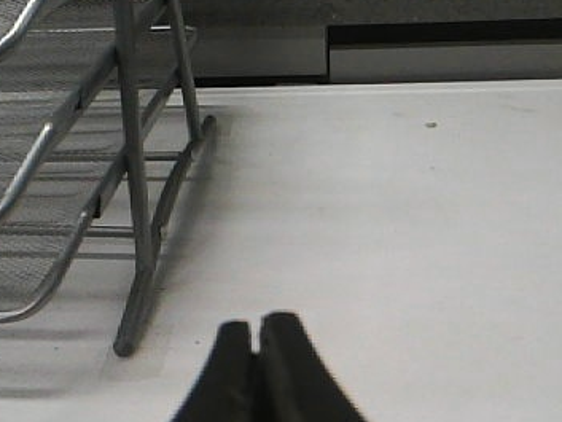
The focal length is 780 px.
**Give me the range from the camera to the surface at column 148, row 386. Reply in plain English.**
It's 38.0 cm away.

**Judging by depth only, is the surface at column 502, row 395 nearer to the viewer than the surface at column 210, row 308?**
Yep

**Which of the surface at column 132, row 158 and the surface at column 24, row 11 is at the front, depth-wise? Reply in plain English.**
Closer: the surface at column 24, row 11

